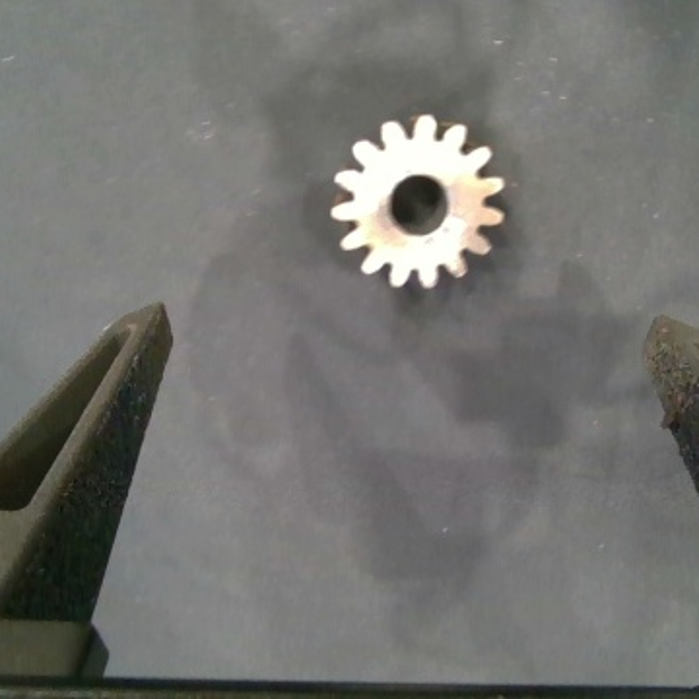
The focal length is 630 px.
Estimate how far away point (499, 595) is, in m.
0.237
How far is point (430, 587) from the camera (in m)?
0.235
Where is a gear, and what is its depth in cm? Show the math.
Position in the image: (418, 212)
Opposite edges: (342, 202), (484, 202)
Apparent size = 484 - 342 = 142 px
Physical size ≈ 3.6 cm
Depth = focal length · physical size / apparent size = 630 · 3.6 / 142 = 16.0 cm
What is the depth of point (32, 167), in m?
0.178
